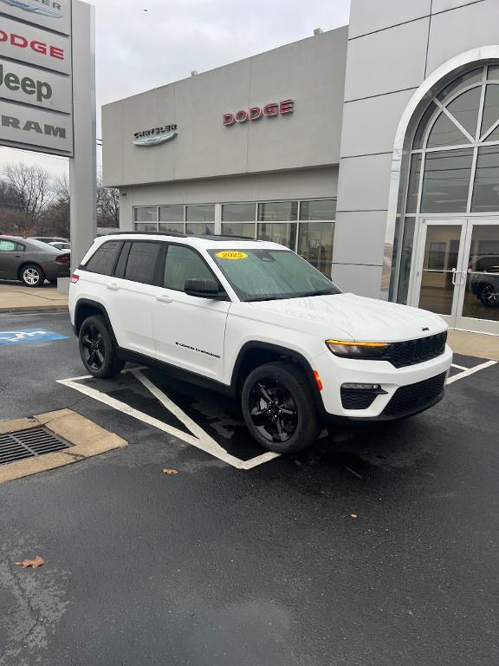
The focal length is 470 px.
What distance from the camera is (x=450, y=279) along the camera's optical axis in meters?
10.5

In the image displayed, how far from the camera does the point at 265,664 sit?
6.88 ft

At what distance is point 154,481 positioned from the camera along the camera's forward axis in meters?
3.66

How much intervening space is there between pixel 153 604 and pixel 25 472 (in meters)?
1.82

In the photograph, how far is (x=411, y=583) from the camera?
2.65 m

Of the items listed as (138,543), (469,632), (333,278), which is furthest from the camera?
(333,278)

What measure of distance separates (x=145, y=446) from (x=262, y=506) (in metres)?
1.39

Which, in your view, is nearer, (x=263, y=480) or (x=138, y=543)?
(x=138, y=543)

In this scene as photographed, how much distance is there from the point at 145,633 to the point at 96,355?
434cm

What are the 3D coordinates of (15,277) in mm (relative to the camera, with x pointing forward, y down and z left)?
(15984, -1896, 7952)

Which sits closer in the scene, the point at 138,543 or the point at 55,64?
the point at 138,543

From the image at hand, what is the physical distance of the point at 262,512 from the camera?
3.30 m

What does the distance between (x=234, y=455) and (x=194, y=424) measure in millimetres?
786

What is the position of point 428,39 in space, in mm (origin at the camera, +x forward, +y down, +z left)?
(9844, -6128, -3738)

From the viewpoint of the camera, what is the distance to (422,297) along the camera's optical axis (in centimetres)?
1101

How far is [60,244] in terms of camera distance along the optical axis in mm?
25953

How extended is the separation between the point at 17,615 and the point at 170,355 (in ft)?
9.63

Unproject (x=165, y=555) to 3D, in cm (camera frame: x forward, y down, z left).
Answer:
(281, 133, 50)

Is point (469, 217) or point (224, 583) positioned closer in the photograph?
point (224, 583)

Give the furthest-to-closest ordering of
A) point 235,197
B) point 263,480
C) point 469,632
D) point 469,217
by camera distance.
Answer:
point 235,197
point 469,217
point 263,480
point 469,632

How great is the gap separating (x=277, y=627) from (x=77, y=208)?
14119 millimetres

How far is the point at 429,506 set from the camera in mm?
3465

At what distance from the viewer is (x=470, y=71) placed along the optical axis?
967 centimetres
